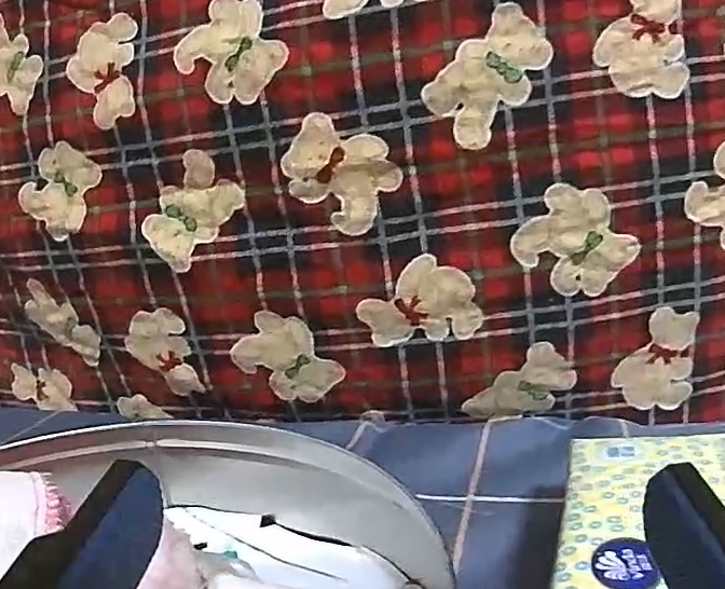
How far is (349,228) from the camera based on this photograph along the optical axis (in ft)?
1.331

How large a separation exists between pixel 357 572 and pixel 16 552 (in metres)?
0.141

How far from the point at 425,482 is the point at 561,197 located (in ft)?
0.603

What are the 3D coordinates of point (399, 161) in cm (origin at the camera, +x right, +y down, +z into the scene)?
(2.2, -7.9, 38.6)

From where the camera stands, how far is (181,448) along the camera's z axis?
31.5cm

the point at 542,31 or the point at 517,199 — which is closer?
the point at 542,31

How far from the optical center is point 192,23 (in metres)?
0.386

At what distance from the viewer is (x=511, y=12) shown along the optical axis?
347mm

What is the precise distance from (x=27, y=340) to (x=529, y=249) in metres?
0.414

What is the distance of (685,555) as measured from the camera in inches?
3.50

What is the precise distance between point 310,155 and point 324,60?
0.058m

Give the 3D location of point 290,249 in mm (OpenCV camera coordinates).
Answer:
(-45, -28, 417)

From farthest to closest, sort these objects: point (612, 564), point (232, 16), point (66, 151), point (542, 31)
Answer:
1. point (66, 151)
2. point (232, 16)
3. point (542, 31)
4. point (612, 564)

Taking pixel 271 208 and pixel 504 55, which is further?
pixel 271 208

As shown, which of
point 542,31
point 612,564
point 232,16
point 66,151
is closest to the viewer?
point 612,564

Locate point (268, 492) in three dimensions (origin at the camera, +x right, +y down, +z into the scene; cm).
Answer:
(-4.5, 9.4, 30.3)

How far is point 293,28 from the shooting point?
14.68 inches

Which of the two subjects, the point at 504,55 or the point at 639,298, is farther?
the point at 639,298

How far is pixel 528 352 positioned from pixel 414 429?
0.091 metres

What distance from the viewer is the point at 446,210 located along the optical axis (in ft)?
1.284

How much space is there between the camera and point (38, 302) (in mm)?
488

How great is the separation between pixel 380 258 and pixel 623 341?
163 millimetres

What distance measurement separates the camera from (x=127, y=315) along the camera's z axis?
0.464m
